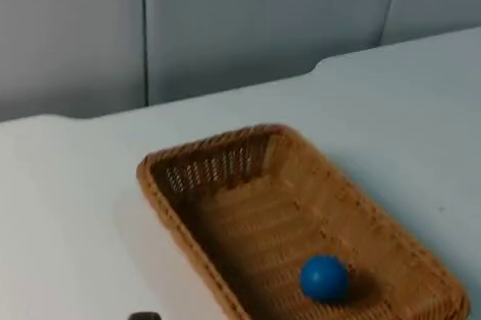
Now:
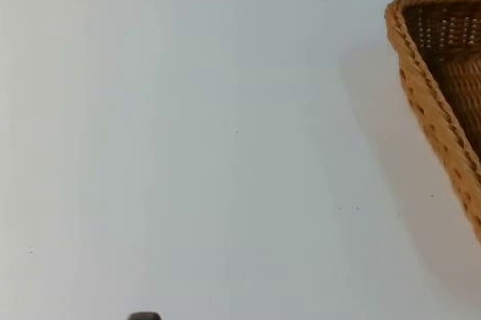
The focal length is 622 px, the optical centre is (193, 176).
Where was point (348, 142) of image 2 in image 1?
[131, 297]
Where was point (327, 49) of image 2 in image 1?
[98, 207]
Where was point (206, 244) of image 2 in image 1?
out of view
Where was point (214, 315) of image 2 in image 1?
out of view
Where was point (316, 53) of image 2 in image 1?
[88, 213]
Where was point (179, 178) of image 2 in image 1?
out of view
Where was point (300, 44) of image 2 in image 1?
[72, 207]
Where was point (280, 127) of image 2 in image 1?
[66, 298]
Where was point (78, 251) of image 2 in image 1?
out of view
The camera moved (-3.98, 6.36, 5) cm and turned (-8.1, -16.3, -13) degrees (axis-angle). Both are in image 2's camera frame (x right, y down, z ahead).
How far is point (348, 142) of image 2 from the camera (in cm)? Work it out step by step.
Same point in image 1: (131, 297)
Lens distortion: small
Corrected for the turn = (131, 297) rotated by (8.1, 16.3, 13) degrees = (292, 212)
Disparity in y = 212 - 142 = 70 px
Pixels from centre = 212 - 176 = 36 px
Depth = (focal length * move down - pixels from centre * move ahead) / disparity = (622 * 6.36 - 36 * 5) / 70 = (3955.92 - 180) / 70 = 3775.92 / 70 = 53.9 cm
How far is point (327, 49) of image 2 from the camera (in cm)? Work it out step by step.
Same point in image 1: (98, 207)
Lens distortion: small
Corrected for the turn = (98, 207) rotated by (8.1, 16.3, 13) degrees = (280, 117)
Disparity in y = 117 - 49 = 68 px
Pixels from centre = 117 - 176 = -59 px
Depth = (focal length * move down - pixels from centre * move ahead) / disparity = (622 * 6.36 - (-59) * 5) / 68 = (3955.92 - (-295)) / 68 = 4250.92 / 68 = 62.5 cm
